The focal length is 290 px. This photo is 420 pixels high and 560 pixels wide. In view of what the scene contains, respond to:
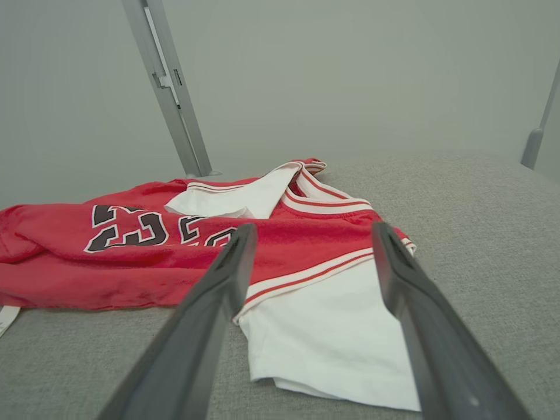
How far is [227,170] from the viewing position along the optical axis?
807mm

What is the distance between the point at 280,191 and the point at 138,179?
0.621m

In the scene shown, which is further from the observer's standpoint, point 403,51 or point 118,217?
point 403,51

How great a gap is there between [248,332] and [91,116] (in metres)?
0.753

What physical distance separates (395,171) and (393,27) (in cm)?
45.1

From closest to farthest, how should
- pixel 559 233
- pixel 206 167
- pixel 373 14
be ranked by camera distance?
pixel 559 233
pixel 373 14
pixel 206 167

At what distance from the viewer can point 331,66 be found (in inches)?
26.59

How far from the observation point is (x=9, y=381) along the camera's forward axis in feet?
0.683

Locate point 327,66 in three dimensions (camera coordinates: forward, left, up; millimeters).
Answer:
(675, -114, 342)

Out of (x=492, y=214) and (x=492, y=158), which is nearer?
(x=492, y=214)

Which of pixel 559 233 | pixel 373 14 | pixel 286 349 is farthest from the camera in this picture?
pixel 373 14

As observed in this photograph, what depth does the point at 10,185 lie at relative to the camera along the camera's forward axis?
818 mm

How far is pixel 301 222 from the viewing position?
271 millimetres

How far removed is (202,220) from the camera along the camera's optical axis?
0.289 meters

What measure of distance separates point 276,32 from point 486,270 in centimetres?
63.5

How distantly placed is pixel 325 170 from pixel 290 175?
99 millimetres

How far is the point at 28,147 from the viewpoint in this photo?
0.764m

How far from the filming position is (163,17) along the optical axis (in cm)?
62.0

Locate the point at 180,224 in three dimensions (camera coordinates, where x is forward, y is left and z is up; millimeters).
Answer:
(295, 99, -15)

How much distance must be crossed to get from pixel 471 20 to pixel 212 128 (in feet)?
2.223

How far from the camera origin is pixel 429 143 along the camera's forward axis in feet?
2.556

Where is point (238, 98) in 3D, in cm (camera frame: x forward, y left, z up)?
(71.0, 10.0, 27.3)

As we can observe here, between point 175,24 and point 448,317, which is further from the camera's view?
point 175,24
